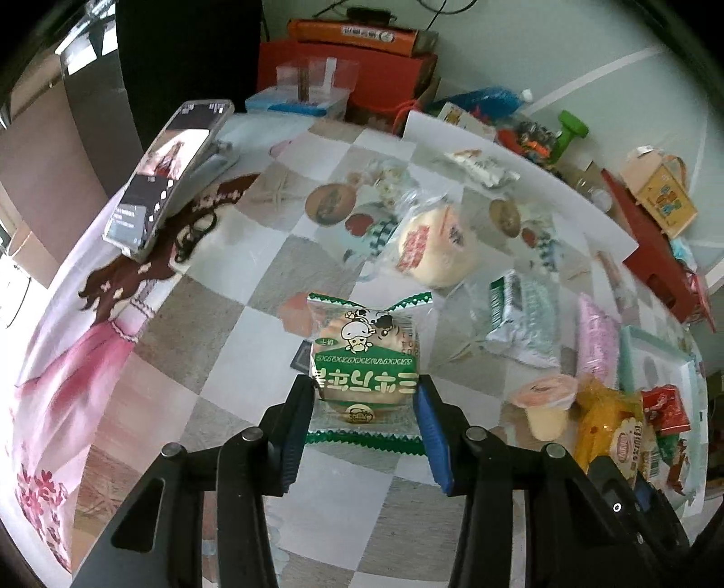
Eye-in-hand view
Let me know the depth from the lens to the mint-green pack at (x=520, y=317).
approx. 0.169 metres

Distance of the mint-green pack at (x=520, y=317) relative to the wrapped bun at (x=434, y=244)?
approx. 0.079 metres

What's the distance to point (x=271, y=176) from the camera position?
approx. 0.216 metres

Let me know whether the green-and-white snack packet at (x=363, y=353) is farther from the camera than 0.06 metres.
yes

